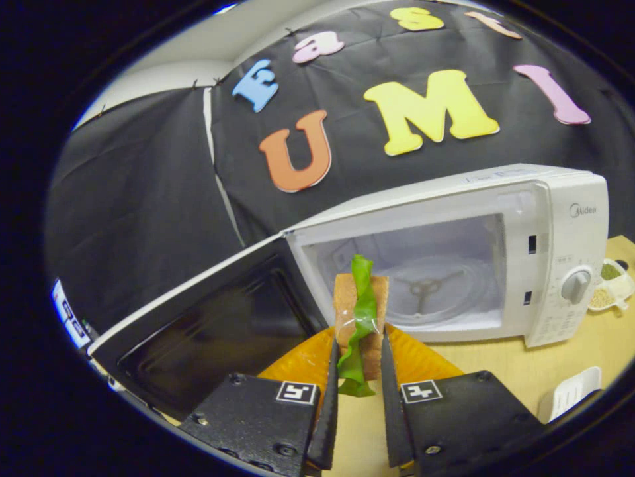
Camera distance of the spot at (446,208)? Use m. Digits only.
0.177
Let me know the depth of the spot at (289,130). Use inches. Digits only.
26.9
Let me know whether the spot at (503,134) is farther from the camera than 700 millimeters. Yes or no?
no
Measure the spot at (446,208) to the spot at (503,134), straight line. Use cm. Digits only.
49.2
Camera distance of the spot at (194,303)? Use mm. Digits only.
180
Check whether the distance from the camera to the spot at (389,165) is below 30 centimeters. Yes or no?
no
